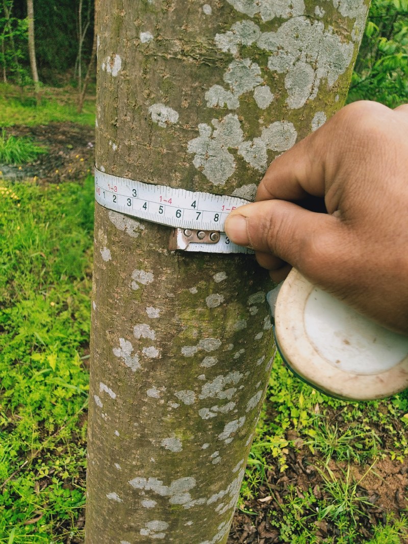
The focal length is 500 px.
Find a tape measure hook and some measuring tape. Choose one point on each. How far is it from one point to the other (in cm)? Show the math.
Tape measure hook: pixel (192, 237), depth: about 27.7 cm
Measuring tape: pixel (171, 208), depth: about 27.1 cm
Difference across the image: about 1.9 cm
Depth difference = 27.7 - 27.1 = 0.6 cm
Distance = sqrt(difference across the image^2 + depth difference^2) = sqrt(1.9^2 + 0.6^2) = 2.0 cm
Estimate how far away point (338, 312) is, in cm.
26.4
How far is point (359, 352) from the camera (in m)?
0.26
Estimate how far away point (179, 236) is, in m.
0.28
